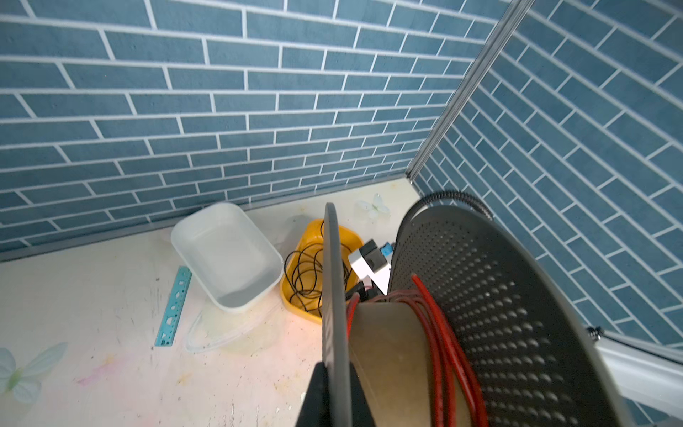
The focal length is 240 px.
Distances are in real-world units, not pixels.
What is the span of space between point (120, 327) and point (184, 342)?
0.122 metres

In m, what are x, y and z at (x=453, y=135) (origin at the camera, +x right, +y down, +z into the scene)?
(0.407, -0.305, 0.803)

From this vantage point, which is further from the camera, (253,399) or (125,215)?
(125,215)

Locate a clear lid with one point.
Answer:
(221, 333)

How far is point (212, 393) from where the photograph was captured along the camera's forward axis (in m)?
0.449

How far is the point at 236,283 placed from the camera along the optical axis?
562 millimetres

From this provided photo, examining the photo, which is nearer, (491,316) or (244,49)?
(491,316)

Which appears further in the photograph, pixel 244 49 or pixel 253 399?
pixel 253 399

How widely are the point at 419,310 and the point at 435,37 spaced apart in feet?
2.160

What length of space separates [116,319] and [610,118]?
3.518ft

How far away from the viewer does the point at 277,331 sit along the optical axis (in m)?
0.532

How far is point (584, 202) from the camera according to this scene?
0.558 m

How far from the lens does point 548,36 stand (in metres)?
0.552

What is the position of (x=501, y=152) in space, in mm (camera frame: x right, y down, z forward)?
(487, -216, 690)

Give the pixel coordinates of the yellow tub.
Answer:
(303, 308)

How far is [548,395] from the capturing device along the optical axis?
6.7 centimetres

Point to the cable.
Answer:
(438,333)

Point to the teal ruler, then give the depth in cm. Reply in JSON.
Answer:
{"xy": [173, 306], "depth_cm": 50.7}

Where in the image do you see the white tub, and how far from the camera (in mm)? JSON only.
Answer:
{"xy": [224, 255], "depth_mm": 588}

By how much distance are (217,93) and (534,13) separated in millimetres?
740

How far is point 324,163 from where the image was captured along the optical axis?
725 millimetres

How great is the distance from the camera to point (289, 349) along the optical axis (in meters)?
0.519
